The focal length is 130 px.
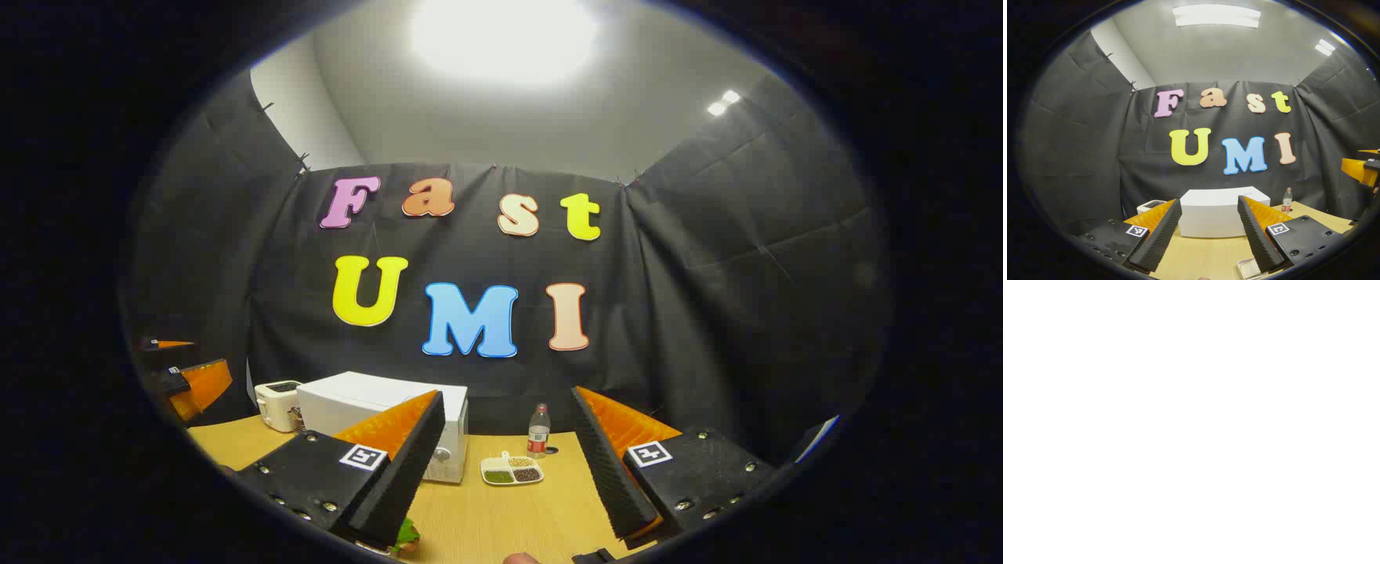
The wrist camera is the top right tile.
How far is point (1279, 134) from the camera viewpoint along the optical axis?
0.940m

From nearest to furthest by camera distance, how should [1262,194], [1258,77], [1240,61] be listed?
[1262,194] → [1240,61] → [1258,77]

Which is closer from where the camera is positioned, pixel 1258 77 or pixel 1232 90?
pixel 1232 90

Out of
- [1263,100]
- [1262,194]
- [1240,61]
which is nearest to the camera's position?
[1262,194]

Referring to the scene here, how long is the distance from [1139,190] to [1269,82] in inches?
76.96

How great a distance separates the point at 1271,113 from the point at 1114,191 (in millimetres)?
1683

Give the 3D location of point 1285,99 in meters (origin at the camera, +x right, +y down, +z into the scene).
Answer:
(1.035, -0.538, 1.060)

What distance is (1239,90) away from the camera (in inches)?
46.46

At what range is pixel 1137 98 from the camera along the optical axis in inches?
51.11

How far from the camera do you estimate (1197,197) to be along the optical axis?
1.945 feet

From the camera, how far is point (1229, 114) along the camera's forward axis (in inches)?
42.76

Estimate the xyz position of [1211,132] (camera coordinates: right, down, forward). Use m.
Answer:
(0.150, -0.077, 1.048)

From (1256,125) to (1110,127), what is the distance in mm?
1334

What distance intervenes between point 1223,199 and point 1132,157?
857 mm

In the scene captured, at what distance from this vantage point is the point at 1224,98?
45.59 inches

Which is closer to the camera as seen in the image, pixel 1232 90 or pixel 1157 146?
pixel 1157 146

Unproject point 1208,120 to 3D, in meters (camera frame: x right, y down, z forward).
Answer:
(0.135, -0.205, 1.094)

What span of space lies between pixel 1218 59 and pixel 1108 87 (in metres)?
2.111

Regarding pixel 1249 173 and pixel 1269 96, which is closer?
pixel 1249 173

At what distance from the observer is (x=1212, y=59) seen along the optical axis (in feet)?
6.614

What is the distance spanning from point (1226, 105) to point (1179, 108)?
1.530 feet

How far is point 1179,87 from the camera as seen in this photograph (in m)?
1.308

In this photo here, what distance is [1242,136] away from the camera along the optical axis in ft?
3.268
